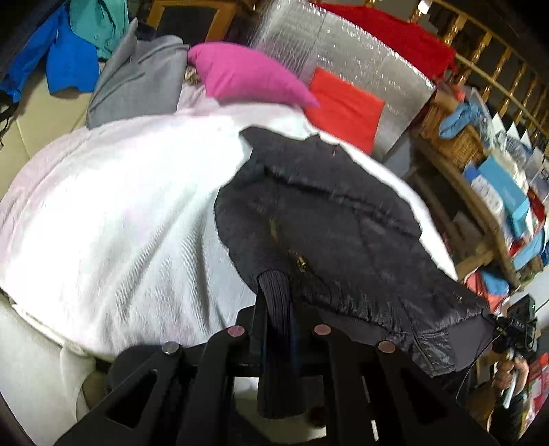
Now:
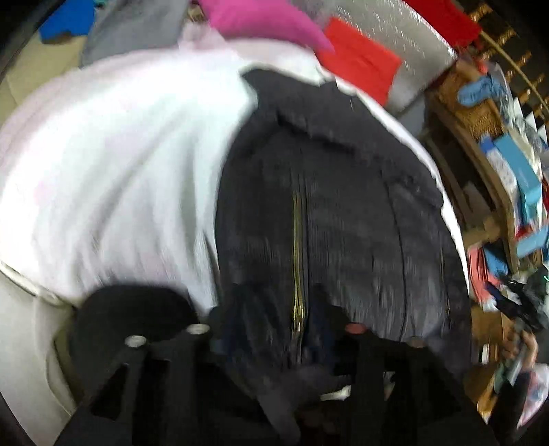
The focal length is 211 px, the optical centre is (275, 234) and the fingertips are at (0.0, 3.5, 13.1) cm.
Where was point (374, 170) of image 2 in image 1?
[347, 208]
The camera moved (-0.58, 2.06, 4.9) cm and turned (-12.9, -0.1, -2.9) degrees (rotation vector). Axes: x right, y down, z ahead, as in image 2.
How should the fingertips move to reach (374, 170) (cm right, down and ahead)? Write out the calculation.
In image 1: (347, 208)
Lens distortion: too large to triangulate
Depth: about 29.1 cm
Right of the camera: about 15.4 cm
Down from the camera: about -9.9 cm
Offset = (right, down, depth) - fingertips = (15.4, -9.9, 29.1) - (0.0, 3.5, 13.1) = (15.4, -13.4, 16.0) cm
Would the fingertips close on that exact spot? no
